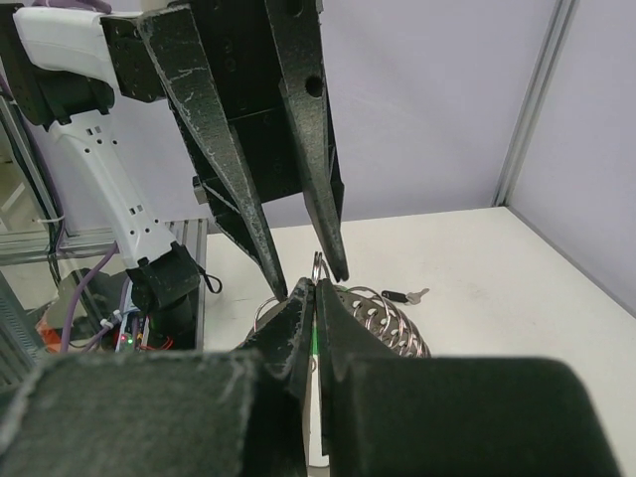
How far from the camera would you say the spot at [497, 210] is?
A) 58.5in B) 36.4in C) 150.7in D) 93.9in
B)

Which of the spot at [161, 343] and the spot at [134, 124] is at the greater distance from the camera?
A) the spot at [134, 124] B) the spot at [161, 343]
A)

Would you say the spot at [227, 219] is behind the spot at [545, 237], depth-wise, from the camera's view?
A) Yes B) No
B)

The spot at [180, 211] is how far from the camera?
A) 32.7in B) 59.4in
A)

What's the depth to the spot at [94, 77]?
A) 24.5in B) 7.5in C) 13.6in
C)

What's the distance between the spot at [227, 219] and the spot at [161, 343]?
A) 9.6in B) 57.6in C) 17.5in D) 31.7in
C)

